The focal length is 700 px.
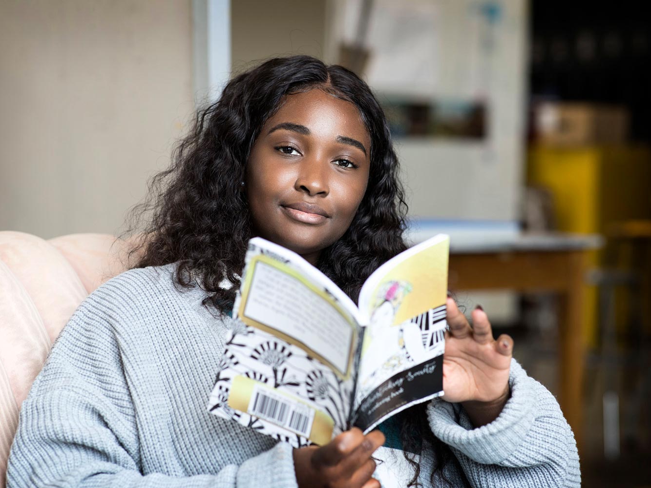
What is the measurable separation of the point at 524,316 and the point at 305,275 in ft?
16.4

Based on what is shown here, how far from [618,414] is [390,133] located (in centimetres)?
269

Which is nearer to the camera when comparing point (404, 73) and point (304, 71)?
point (304, 71)

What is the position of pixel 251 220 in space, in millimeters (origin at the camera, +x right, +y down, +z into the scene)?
(-113, -35, 1057)

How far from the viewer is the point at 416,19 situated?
4.34 meters

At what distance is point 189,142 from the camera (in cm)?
118

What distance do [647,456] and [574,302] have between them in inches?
26.3

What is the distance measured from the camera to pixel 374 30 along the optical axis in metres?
4.19

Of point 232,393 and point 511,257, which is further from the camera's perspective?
point 511,257

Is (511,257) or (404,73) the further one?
(404,73)

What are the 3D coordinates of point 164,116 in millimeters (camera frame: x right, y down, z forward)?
(-401, -318, 1724)

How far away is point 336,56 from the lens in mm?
3805

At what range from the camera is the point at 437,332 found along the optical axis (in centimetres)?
80

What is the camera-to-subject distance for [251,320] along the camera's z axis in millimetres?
700

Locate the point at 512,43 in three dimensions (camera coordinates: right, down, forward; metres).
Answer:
(1.23, -1.32, 4.62)

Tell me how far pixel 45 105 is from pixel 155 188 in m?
0.43

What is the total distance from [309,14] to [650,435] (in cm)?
229

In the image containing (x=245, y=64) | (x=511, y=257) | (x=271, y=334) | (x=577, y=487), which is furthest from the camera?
(x=511, y=257)

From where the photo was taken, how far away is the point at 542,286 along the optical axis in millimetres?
2837

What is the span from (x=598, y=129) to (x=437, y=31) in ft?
6.12

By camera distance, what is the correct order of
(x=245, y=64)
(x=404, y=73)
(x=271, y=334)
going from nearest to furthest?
(x=271, y=334)
(x=245, y=64)
(x=404, y=73)

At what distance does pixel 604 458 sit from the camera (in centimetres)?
274

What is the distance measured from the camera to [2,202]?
62.9 inches
